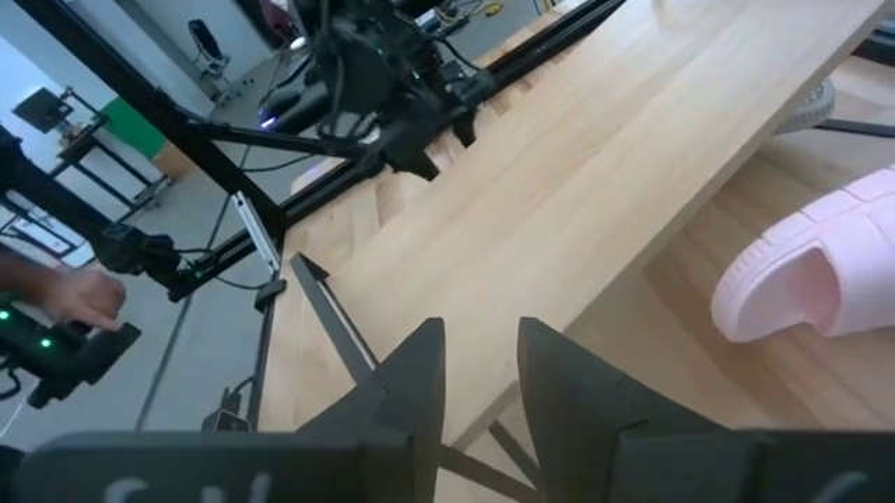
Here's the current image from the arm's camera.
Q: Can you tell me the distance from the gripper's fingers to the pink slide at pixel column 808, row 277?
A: Estimated at 24 cm.
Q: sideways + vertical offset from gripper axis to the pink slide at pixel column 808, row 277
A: You'd move 19 cm right and 4 cm down.
